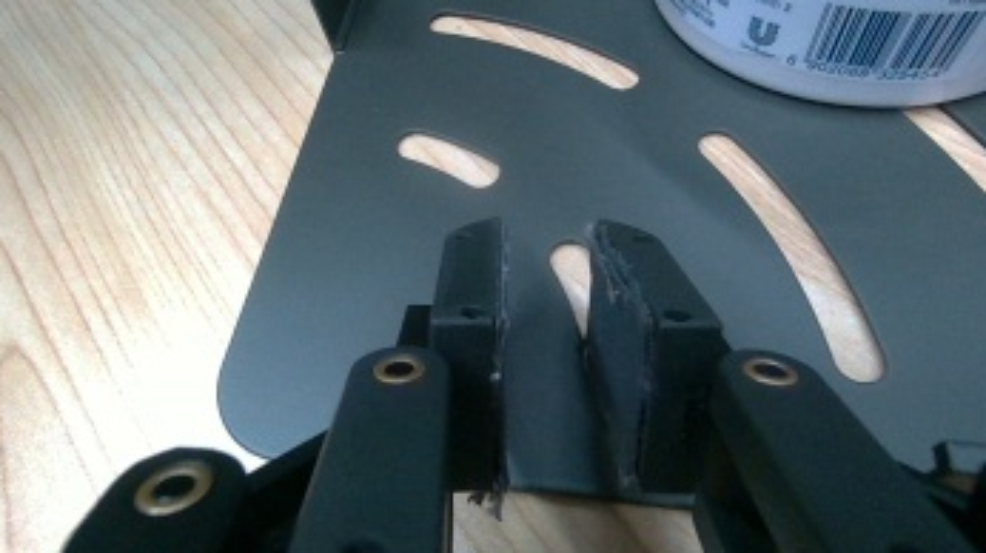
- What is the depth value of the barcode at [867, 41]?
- That's 4.4 inches.
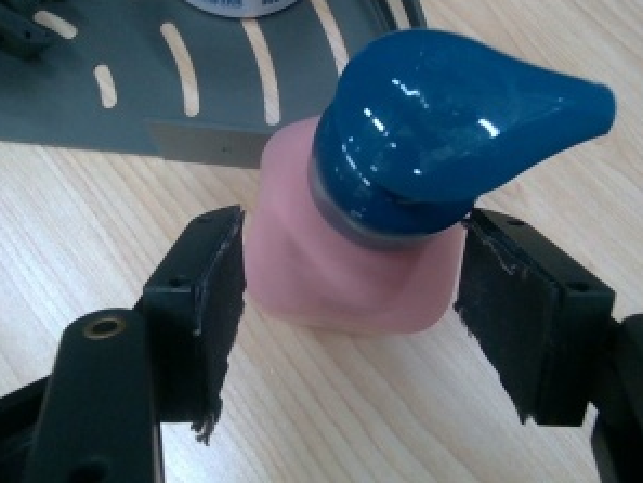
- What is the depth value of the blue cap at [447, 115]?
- That's 3.3 inches.
